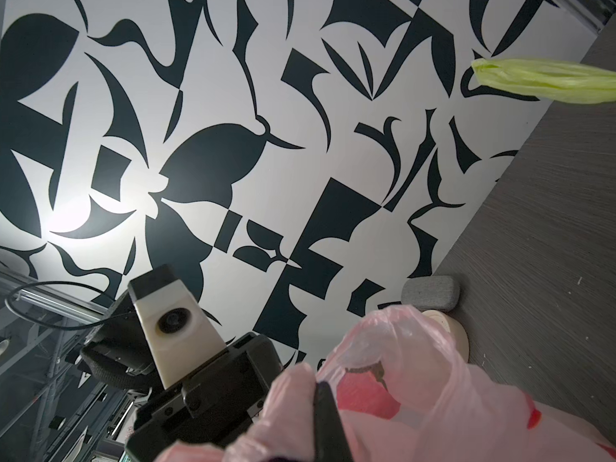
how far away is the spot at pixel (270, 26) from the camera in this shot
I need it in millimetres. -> 512 millimetres
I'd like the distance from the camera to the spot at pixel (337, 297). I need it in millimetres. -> 703 millimetres
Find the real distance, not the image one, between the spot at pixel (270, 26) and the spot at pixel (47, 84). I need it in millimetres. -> 425 millimetres
